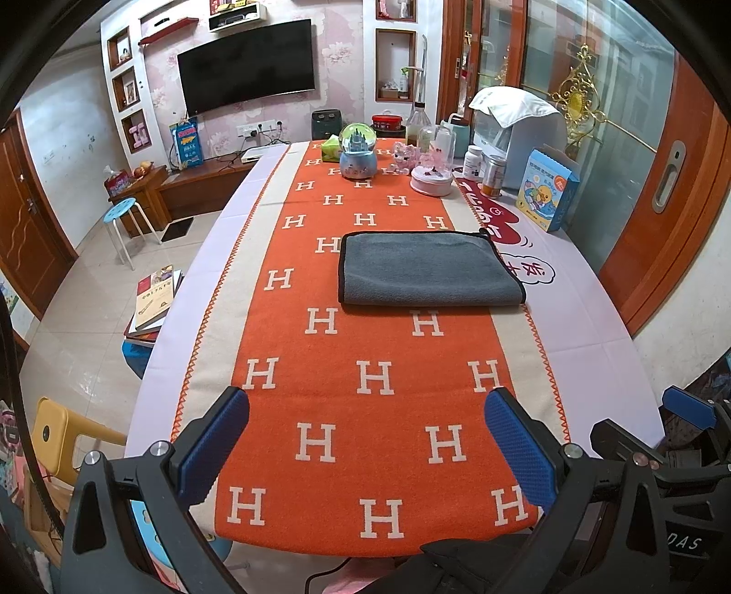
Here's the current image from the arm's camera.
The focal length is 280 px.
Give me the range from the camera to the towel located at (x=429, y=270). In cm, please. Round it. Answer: approximately 45 cm
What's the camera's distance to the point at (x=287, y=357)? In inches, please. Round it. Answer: approximately 14 in
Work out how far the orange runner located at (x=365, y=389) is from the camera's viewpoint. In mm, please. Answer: approximately 337 mm
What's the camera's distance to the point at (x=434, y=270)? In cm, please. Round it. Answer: approximately 45 cm
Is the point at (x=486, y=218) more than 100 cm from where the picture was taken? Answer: no
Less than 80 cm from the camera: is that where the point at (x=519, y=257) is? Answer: yes
